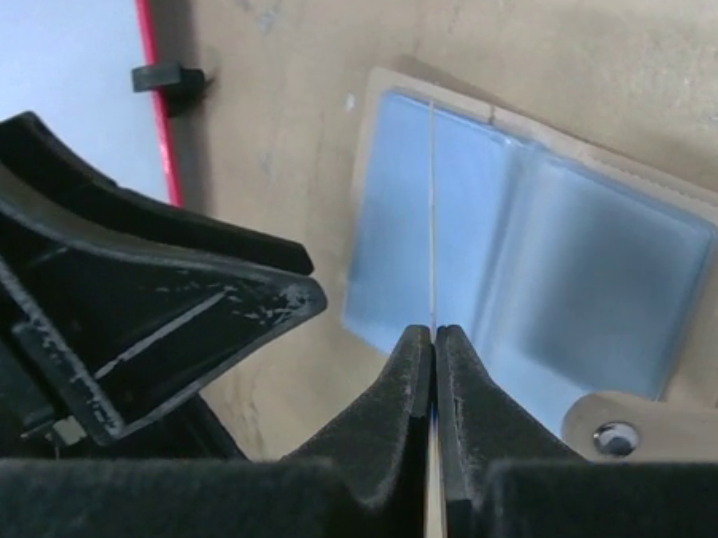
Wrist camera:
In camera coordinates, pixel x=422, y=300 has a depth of 24.7 centimeters.
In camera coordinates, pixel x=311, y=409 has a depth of 34.8 centimeters.
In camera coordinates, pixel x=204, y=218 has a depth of 27.5 centimeters.
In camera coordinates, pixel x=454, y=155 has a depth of 22.7 centimeters.
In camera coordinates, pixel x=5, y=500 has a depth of 3.5 centimeters.
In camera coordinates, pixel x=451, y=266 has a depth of 23.4 centimeters.
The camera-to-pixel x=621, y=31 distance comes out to 17.8 centimeters.
